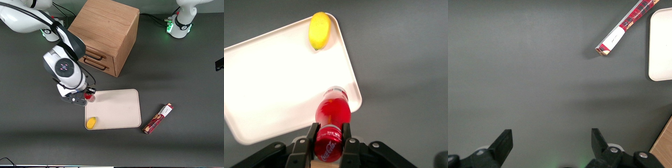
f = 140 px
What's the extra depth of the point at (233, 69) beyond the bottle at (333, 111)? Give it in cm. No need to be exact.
18
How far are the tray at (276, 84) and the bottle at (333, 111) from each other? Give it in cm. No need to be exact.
25
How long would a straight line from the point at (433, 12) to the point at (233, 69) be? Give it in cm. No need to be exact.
52
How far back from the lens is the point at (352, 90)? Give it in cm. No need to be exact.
36
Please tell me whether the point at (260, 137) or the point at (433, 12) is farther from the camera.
point at (260, 137)
